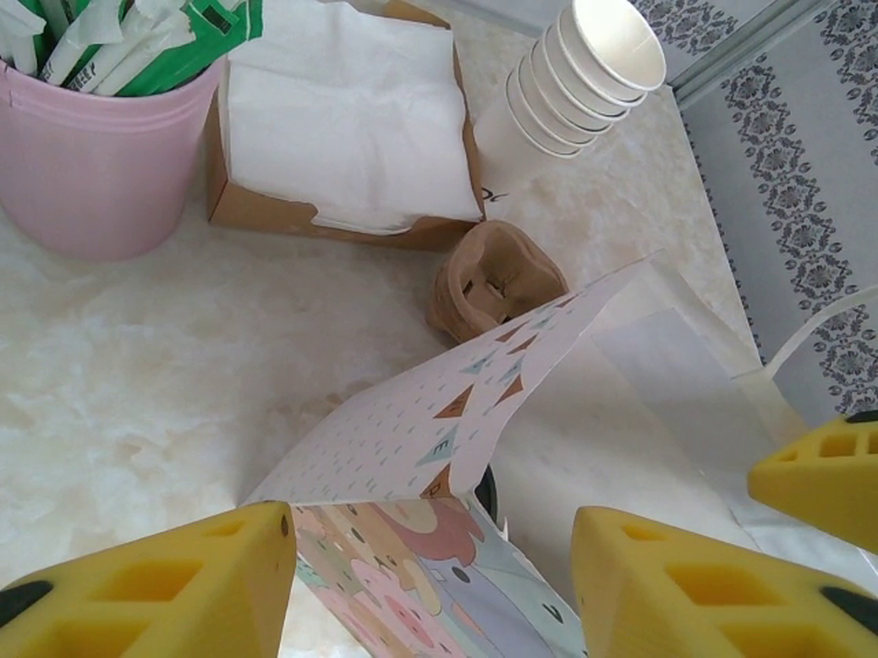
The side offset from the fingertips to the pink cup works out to 16 centimetres left.
